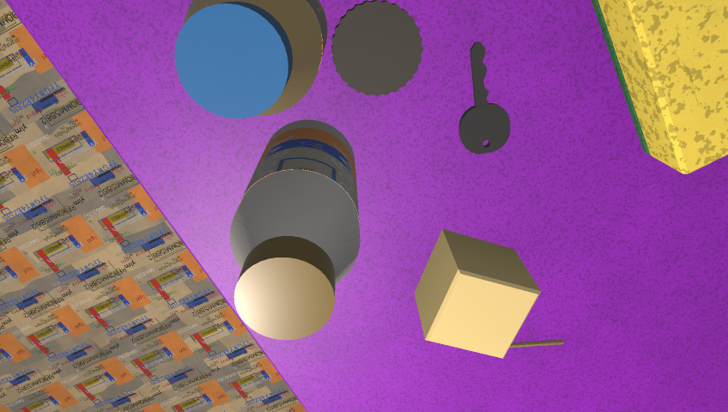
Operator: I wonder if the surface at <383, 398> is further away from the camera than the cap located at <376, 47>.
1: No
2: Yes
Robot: 2: Yes
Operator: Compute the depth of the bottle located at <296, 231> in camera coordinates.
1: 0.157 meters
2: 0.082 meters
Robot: 1: 0.157 meters
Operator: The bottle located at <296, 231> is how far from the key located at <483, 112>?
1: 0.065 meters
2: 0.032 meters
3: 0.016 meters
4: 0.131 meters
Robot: 4: 0.131 meters
